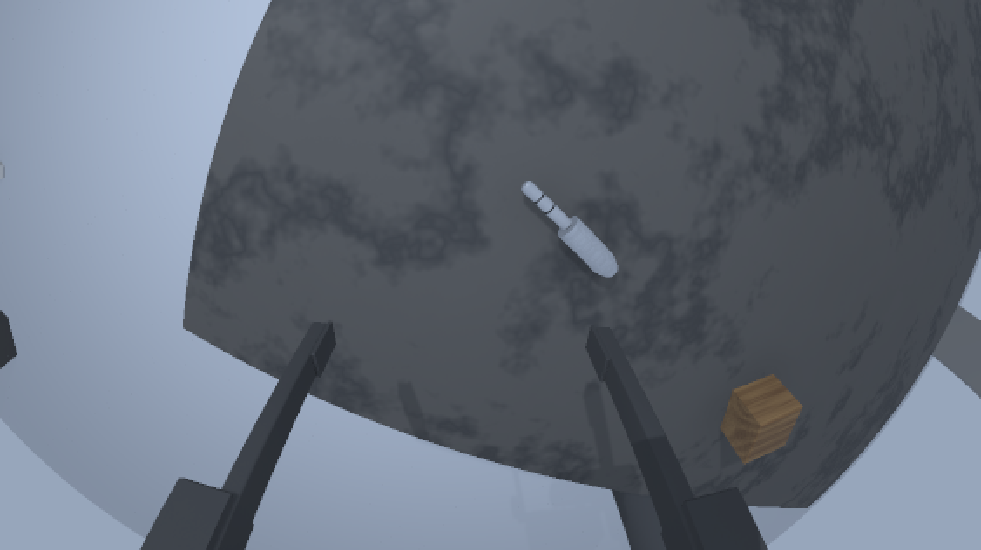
Prompt: Along the tool's up/down axis, how far is the plug at (575, 234) from the gripper's pointing line? (in cm) No need to be exact. Digits only. Positive means down.
Response: -2

Prompt: how far till the fingertips are even with the plug at (575, 234)
(in cm) No need to be exact. Digits only.
Response: 5

Prompt: How far is it from the fingertips to the block at (760, 418)? (in cm) No need to be exact. Digits only.
Response: 24

Prompt: In this picture, the plug at (575, 234) is left of the gripper or right?
Response: right

Prompt: Lining up with the surface at (556, 401) — what's the left/right and up/down move for the gripper? (in cm) No need to be exact. Digits only. Count left and down as positive.
Response: -6, 9

Prompt: The surface at (556, 401) — depth? (in cm) No need to be exact. Digits only.
Response: 23

Prompt: The gripper tips — how far from the surface at (372, 286)? (in cm) No need to be exact. Digits only.
Response: 8

